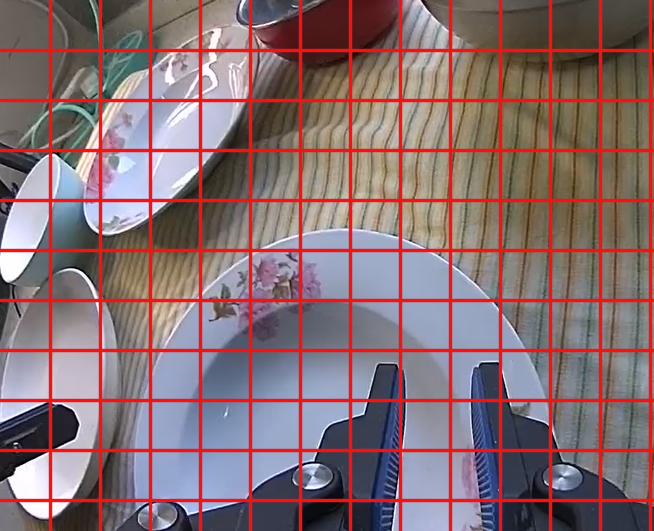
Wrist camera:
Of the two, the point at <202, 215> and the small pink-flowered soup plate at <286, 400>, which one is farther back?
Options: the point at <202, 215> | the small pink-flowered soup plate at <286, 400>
the point at <202, 215>

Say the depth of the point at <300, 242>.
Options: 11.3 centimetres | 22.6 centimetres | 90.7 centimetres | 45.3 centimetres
22.6 centimetres

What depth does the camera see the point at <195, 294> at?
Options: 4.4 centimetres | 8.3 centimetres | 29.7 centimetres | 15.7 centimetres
29.7 centimetres

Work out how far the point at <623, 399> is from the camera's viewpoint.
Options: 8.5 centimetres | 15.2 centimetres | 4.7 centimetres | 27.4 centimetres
15.2 centimetres

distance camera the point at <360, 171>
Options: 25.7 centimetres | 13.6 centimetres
25.7 centimetres

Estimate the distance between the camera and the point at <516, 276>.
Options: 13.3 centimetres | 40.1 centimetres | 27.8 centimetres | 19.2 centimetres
19.2 centimetres

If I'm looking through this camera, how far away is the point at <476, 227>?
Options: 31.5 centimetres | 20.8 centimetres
20.8 centimetres

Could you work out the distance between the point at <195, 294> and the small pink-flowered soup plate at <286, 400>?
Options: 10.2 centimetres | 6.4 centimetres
10.2 centimetres

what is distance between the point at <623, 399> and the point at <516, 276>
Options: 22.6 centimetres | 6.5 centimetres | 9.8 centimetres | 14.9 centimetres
6.5 centimetres

